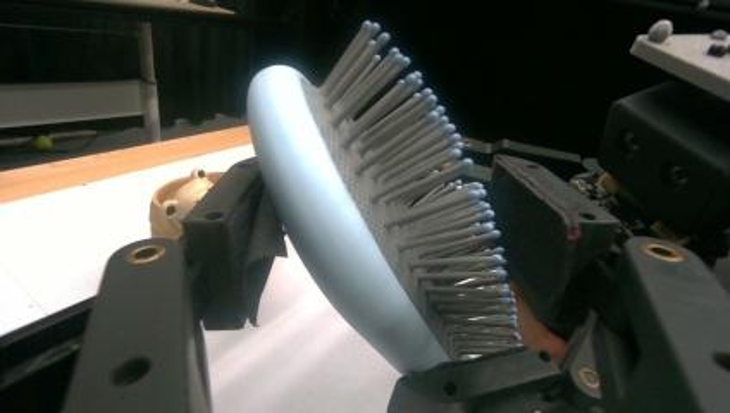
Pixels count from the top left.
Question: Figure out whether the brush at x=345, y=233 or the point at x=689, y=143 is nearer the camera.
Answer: The point at x=689, y=143 and the brush at x=345, y=233 differ in depth, and the closer of them is the brush at x=345, y=233.

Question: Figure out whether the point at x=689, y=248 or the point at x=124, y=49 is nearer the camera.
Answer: The point at x=124, y=49 and the point at x=689, y=248 differ in depth, and the closer of them is the point at x=689, y=248.

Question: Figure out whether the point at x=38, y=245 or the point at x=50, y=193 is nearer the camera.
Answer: The point at x=50, y=193 and the point at x=38, y=245 differ in depth, and the closer of them is the point at x=38, y=245.

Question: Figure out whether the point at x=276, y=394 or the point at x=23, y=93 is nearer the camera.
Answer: The point at x=23, y=93 and the point at x=276, y=394 differ in depth, and the closer of them is the point at x=276, y=394.

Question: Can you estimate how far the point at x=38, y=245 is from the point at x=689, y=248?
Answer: The actual distance between the point at x=689, y=248 and the point at x=38, y=245 is close to 397 mm.

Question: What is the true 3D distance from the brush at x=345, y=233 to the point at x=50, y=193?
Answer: distance from the brush at x=345, y=233 to the point at x=50, y=193 is roughly 395 mm

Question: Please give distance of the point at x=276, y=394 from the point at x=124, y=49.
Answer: Taking depth into account, the point at x=276, y=394 and the point at x=124, y=49 are 1742 mm apart.

